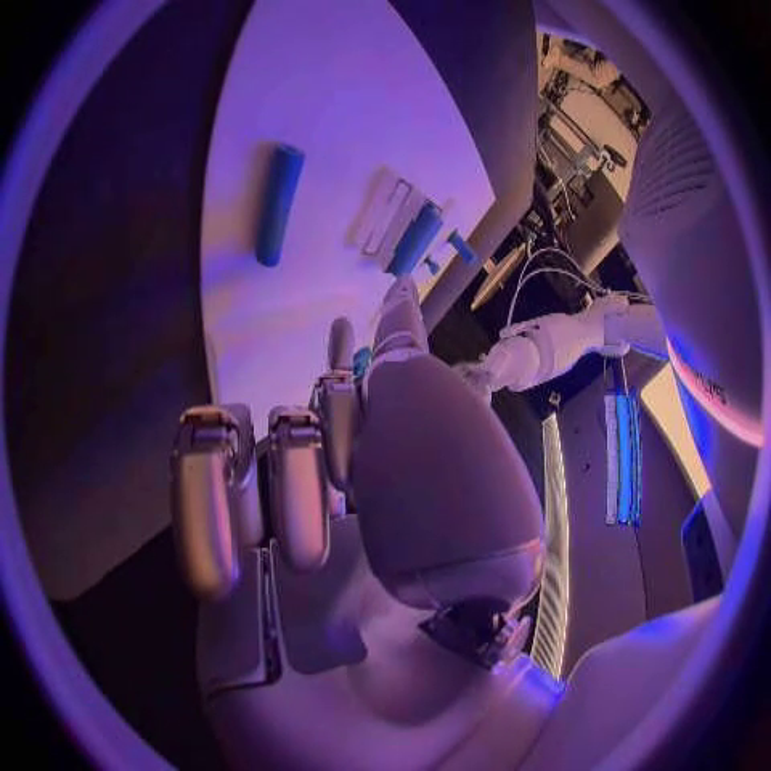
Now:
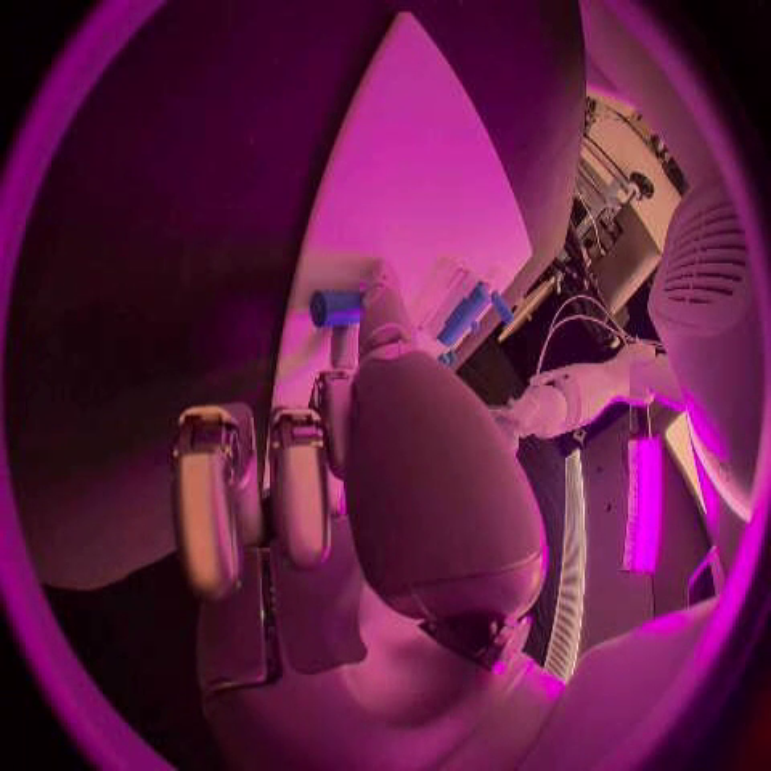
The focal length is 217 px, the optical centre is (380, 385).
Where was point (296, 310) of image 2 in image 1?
[213, 219]
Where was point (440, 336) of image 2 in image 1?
[391, 266]
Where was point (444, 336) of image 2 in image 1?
[394, 266]
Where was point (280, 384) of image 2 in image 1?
[209, 317]
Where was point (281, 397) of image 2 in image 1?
[214, 335]
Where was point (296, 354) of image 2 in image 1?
[220, 276]
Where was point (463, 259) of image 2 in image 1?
[408, 177]
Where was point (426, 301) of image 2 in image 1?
[368, 221]
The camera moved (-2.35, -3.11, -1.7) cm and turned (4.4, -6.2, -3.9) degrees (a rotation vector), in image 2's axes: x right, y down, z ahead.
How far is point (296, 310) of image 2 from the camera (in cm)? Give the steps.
Match in image 1: (213, 219)
Lens distortion: too large to triangulate
Depth by eye ≈ 10.2 cm
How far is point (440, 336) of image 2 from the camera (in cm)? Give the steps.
Match in image 1: (391, 266)
Lens distortion: too large to triangulate
Depth by eye ≈ 20.8 cm
